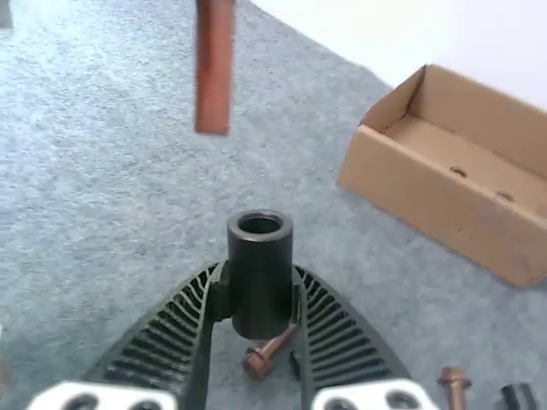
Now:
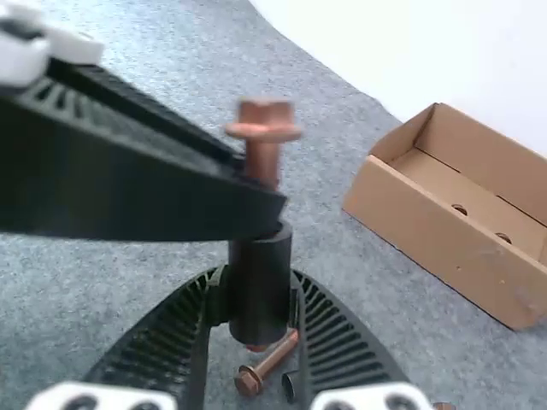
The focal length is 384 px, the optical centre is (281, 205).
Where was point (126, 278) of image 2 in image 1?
[127, 273]
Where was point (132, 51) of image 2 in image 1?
[112, 45]
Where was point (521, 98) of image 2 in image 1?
[513, 51]
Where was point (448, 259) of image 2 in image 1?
[447, 223]
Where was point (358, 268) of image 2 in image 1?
[358, 241]
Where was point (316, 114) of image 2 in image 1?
[305, 90]
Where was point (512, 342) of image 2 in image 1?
[517, 300]
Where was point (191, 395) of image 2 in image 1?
on the gripper
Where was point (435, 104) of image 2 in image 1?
[425, 67]
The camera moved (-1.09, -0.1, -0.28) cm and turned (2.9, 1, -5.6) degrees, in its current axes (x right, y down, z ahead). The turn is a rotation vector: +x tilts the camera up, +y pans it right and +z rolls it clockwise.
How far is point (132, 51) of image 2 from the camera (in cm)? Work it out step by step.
Match in image 1: (112, 45)
Lens distortion: small
Corrected for the turn = (112, 45) rotated by (-2.9, -1, 5.6) degrees = (123, 51)
Parallax in x = 123 - 132 = -9 px, too small to triangulate
Depth by eye: about 50.3 cm
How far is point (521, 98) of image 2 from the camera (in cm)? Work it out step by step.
Match in image 1: (513, 51)
Lens distortion: small
Corrected for the turn = (513, 51) rotated by (-2.9, -1, 5.6) degrees = (513, 97)
Parallax in x = 513 - 521 = -8 px, too small to triangulate
Depth by eye: about 43.9 cm
